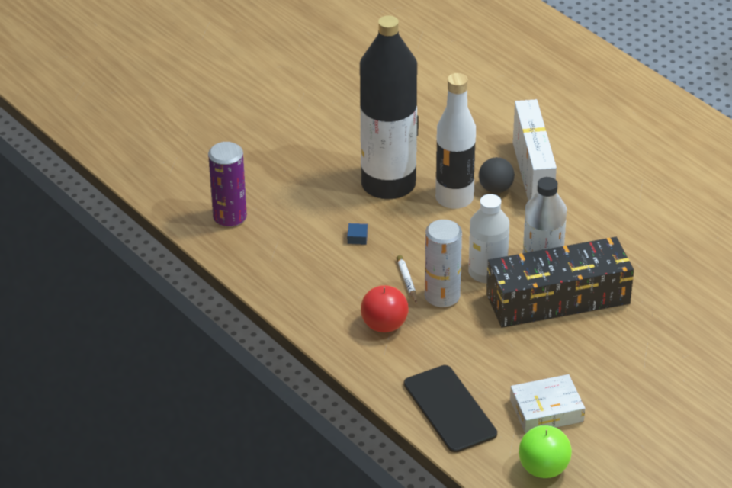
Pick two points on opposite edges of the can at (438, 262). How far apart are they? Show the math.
Real size ~ 5.2 cm
Edges: (424, 262), (460, 263)
Size in pixels = sqrt((460 - 424)**2 + (263 - 262)**2) = 36 px
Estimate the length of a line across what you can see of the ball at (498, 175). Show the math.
Real size ~ 5.5 cm
Edges: (479, 175), (514, 175)
Size in pixels = 514 - 479 = 35 px
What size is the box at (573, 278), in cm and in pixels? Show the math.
Real size ~ 21.7 cm
Edges: (487, 295), (633, 268)
Size in pixels = sqrt((633 - 487)**2 + (295 - 268)**2) = 148 px
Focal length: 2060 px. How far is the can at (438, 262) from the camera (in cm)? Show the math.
Depth = focal length * real size / size in pixels = 2060 * 5.2 / 36 = 297.6 cm
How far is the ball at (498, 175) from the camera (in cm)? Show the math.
Depth = focal length * real size / size in pixels = 2060 * 5.5 / 35 = 323.7 cm
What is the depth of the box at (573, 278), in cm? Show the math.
Depth = focal length * real size / size in pixels = 2060 * 21.7 / 148 = 302.0 cm
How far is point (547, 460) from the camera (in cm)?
275.9
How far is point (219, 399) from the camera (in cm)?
259.9
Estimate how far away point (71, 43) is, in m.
3.56
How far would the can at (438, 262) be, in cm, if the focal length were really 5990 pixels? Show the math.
Depth = focal length * real size / size in pixels = 5990 * 5.2 / 36 = 865.2 cm
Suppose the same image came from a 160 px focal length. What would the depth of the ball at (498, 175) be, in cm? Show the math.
Depth = focal length * real size / size in pixels = 160 * 5.5 / 35 = 25.1 cm
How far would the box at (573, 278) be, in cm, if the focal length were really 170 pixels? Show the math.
Depth = focal length * real size / size in pixels = 170 * 21.7 / 148 = 24.9 cm
